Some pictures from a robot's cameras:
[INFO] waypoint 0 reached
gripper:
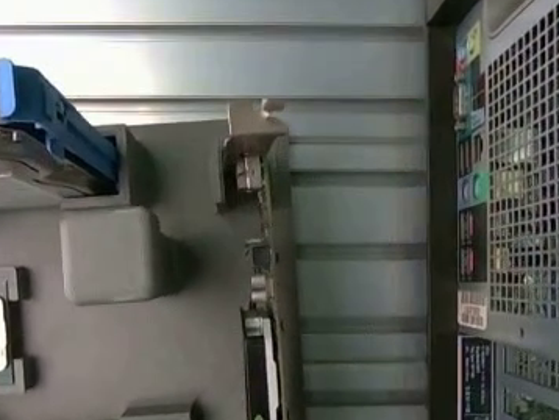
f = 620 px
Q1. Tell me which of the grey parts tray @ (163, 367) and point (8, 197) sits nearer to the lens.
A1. Point (8, 197) is in front.

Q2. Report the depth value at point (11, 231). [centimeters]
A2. That's 32.1 cm.

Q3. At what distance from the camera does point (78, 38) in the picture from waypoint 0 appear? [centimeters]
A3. Somewhere near 34.1 cm.

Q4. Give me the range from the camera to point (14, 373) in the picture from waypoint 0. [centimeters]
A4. About 30.2 cm from the camera.

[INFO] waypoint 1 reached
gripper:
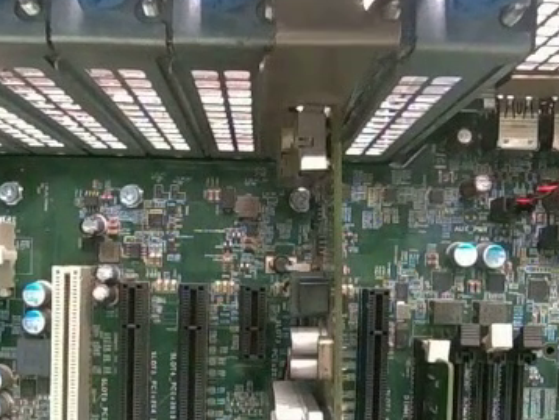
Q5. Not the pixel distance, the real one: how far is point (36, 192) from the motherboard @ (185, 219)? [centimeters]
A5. ~5.2 cm

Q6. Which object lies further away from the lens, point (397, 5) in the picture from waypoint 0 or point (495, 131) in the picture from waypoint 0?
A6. Point (397, 5) in the picture from waypoint 0 is further.

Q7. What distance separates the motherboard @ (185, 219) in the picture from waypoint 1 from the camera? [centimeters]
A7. I'd say 21.3 cm.

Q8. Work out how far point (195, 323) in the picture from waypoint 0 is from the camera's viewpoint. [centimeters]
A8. Approximately 32.3 cm.

